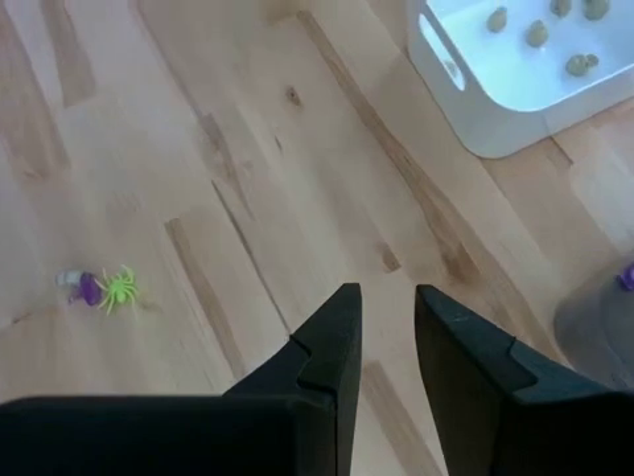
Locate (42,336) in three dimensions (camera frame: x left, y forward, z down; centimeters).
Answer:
(18.4, 30.7, 6.7)

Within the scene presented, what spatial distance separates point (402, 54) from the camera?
0.33 meters

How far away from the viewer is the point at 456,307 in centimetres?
8.9

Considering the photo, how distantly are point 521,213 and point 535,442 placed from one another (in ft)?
0.86

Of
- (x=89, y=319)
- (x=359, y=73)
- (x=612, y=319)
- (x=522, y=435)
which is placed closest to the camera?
(x=522, y=435)

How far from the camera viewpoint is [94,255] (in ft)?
1.04

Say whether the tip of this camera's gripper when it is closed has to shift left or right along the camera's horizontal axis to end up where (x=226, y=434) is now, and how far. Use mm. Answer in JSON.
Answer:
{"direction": "left", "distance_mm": 28}

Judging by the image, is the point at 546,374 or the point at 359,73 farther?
the point at 359,73

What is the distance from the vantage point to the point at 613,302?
259 millimetres

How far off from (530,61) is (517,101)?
0.04 m

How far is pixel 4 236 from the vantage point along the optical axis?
331mm

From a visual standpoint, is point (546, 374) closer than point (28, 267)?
Yes

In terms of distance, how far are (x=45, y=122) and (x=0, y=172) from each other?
50 millimetres

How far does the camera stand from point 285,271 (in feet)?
0.97

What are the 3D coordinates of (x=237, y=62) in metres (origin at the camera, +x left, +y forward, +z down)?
(0.062, 0.344, -0.138)

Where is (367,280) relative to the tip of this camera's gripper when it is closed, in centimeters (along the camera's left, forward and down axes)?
(-1.4, 17.9, 1.1)

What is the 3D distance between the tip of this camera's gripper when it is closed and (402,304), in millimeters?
178

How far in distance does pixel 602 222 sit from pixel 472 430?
0.885 feet

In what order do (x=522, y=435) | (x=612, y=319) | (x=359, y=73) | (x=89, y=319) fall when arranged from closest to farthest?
(x=522, y=435) < (x=612, y=319) < (x=89, y=319) < (x=359, y=73)

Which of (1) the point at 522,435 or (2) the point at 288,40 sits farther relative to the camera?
(2) the point at 288,40

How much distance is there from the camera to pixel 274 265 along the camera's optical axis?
29.8 cm

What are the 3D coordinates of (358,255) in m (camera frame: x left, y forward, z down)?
(-0.029, 0.292, 0.012)

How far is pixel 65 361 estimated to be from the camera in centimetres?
30.1

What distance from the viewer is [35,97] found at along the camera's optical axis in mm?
359

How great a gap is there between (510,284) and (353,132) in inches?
6.07

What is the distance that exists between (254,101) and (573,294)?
0.27 m

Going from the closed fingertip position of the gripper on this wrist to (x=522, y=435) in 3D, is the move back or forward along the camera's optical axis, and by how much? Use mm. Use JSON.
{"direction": "back", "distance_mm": 54}
